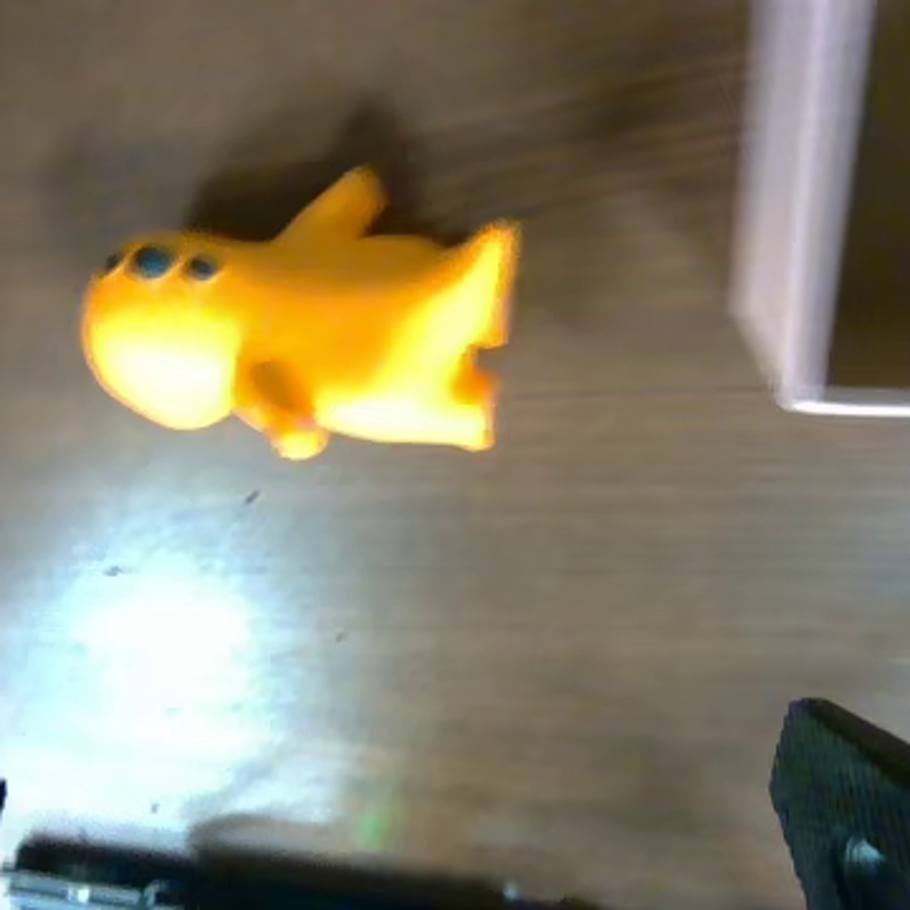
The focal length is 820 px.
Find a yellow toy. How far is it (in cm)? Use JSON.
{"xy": [309, 332], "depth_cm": 23.8}
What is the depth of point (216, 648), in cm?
37.7
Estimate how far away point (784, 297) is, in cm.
17.7
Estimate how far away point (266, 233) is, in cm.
29.6
